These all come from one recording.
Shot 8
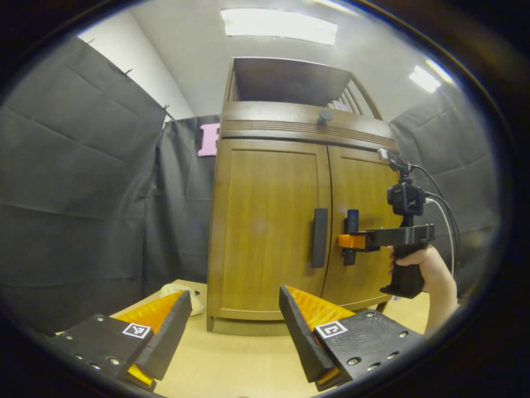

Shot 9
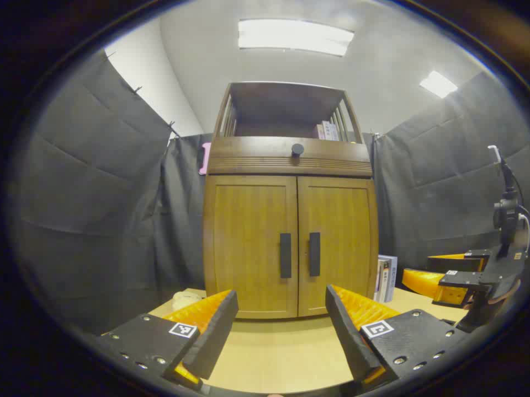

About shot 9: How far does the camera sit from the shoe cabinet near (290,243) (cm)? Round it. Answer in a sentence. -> It's roughly 48 centimeters from the lens.
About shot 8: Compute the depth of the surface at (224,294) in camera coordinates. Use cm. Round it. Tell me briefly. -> 37 centimeters.
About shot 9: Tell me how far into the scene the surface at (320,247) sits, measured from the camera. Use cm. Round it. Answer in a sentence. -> It's roughly 50 centimeters from the lens.
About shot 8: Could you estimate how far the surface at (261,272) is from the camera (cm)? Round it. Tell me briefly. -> Roughly 39 centimeters from the viewpoint.
